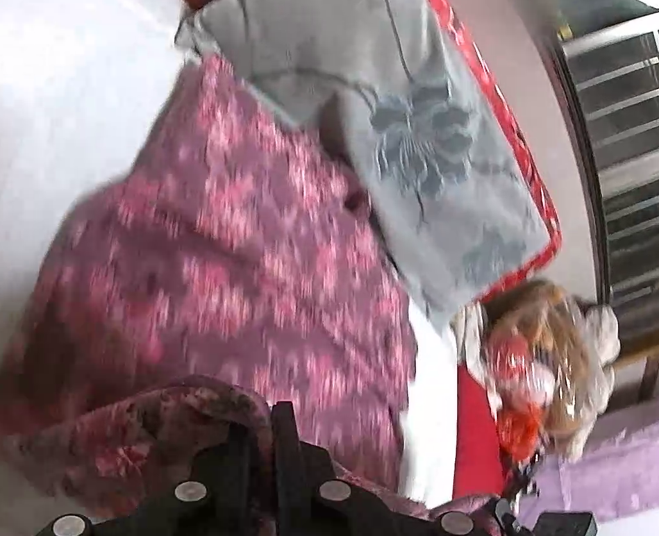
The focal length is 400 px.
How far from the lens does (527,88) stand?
75.3 cm

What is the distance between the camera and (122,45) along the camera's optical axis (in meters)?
0.28

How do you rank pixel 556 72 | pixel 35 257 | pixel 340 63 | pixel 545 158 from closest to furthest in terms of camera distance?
pixel 35 257 < pixel 340 63 < pixel 556 72 < pixel 545 158

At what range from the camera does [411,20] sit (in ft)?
1.36

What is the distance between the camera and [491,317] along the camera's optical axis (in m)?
1.15

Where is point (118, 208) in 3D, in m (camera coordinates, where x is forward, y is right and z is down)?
(0.227, -0.133, -0.042)

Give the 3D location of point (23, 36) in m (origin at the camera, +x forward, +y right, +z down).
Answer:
(0.194, -0.218, -0.189)

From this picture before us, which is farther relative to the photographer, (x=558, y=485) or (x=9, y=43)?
(x=558, y=485)

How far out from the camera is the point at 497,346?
1015mm

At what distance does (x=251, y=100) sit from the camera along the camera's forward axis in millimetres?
383

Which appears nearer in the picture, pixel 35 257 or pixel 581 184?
pixel 35 257

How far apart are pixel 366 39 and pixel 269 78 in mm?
123

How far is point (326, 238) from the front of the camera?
17.11 inches

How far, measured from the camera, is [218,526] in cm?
6.1

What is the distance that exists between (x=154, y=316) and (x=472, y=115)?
1.653 feet

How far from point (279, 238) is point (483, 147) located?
1.237 feet

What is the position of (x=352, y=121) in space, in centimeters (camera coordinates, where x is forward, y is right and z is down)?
(46.2, 3.3, -18.0)

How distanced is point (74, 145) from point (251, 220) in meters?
0.16

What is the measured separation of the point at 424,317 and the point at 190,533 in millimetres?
667

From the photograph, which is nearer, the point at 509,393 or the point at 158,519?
the point at 158,519

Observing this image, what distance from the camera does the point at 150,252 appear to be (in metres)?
0.23

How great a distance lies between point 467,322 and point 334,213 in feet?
2.28

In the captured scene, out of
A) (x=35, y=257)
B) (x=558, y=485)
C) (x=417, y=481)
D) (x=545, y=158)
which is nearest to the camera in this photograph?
(x=35, y=257)
